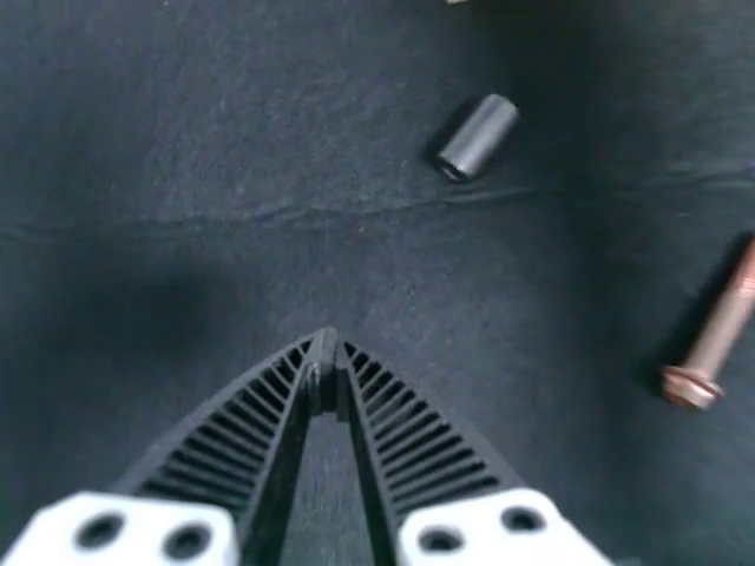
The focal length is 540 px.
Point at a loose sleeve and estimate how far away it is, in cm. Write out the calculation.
Position in the image: (479, 139)
Edges: (448, 176), (507, 98)
Span in the image = sqrt((507 - 448)^2 + (176 - 98)^2) = 98 px
True span ≈ 3.9 cm
Distance = focal length * true span / span in the image = 540 * 3.9 / 98 = 21.5 cm
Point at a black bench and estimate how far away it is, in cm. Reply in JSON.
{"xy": [142, 177], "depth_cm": 22.9}
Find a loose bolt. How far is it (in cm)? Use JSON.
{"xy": [713, 343], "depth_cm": 19.9}
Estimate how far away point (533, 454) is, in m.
0.20
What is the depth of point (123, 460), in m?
0.21
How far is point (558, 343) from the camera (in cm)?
20.5
